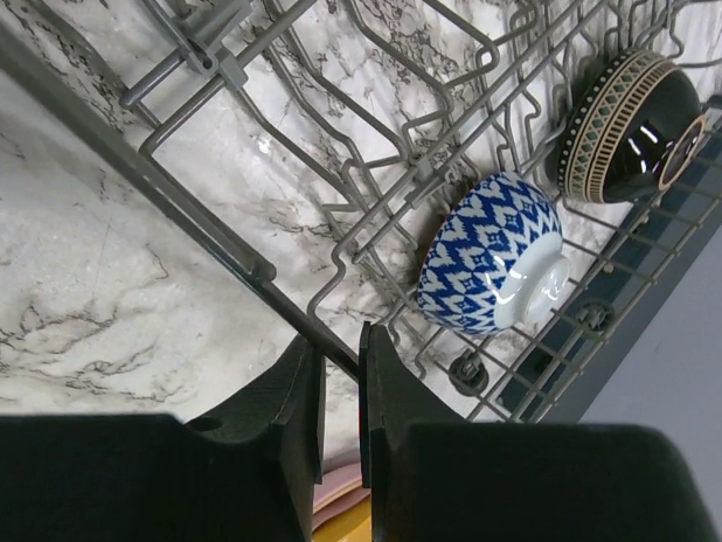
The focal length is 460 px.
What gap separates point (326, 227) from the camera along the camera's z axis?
0.773 feet

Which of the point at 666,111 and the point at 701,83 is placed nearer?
the point at 666,111

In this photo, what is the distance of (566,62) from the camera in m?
0.29

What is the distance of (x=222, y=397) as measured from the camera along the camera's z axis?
24.6 centimetres

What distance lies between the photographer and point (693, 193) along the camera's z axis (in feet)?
1.66

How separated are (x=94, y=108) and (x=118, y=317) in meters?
0.08

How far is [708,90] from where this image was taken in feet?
1.66

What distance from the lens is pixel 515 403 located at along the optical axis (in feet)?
1.74

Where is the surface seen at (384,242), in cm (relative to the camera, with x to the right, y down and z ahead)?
(1.4, -1.7, 27.0)

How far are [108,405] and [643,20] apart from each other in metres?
0.43

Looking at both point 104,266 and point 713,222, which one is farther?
point 713,222

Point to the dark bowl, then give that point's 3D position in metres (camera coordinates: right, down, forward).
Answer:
(631,110), at (0.173, -0.103, 0.290)

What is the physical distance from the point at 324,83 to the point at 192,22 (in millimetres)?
58

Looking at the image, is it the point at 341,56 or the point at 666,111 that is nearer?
the point at 341,56

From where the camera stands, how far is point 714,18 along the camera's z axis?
425 mm

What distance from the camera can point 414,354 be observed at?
358 millimetres

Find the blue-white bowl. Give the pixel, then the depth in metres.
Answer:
[492,266], 0.258 metres

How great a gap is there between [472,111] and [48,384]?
243 mm

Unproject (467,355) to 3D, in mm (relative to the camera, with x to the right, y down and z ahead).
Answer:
(93, 74, 397)
